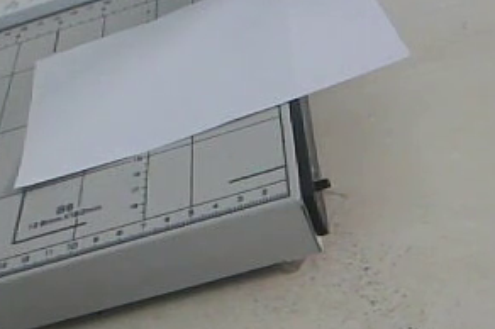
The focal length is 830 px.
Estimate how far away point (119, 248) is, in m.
0.326
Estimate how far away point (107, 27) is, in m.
0.444
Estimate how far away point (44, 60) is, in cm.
44.1
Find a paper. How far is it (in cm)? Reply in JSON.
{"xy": [299, 31], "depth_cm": 39.1}
